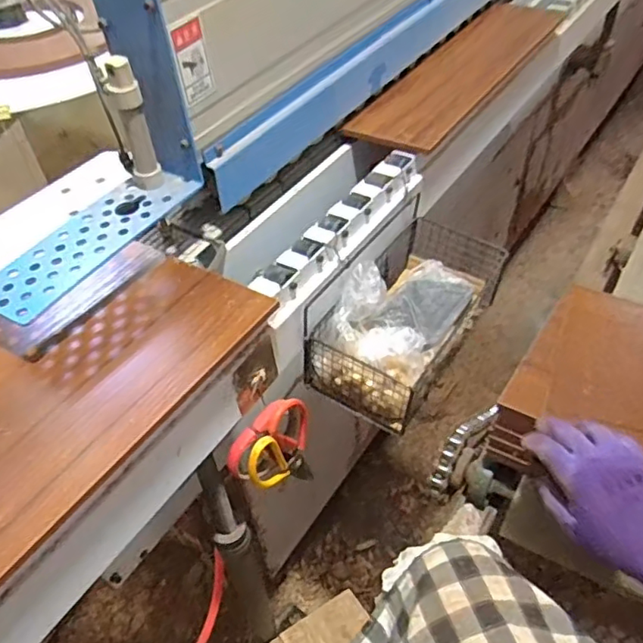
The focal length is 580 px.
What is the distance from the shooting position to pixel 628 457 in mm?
498

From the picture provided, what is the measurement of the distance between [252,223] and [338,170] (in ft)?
0.595

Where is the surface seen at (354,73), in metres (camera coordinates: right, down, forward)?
(0.041, -0.312, 0.794)

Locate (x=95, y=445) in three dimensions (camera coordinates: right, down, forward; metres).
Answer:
(-0.181, 0.100, 0.454)

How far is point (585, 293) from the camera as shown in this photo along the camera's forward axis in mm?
750

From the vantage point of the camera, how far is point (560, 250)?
7.382ft

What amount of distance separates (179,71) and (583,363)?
505 millimetres

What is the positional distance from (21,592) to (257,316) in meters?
0.295

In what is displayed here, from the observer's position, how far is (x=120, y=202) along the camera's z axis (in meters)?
0.595

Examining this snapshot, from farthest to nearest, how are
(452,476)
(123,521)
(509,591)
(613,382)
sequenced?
(452,476) > (613,382) > (509,591) > (123,521)

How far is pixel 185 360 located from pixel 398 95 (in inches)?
21.10

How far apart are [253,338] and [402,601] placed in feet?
1.051

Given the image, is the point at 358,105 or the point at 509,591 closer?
the point at 509,591

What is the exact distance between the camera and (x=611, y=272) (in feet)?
3.457

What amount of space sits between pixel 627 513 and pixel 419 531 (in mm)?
978

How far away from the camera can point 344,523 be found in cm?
140.5

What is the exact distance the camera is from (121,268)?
59.3 centimetres

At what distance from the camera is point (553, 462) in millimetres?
508

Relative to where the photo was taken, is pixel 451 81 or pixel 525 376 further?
pixel 451 81

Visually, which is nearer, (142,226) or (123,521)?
(123,521)

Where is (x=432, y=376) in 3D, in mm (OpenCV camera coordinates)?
(127, 67, 675)

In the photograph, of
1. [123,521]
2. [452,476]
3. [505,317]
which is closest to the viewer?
[123,521]

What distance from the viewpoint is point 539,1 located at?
1199mm
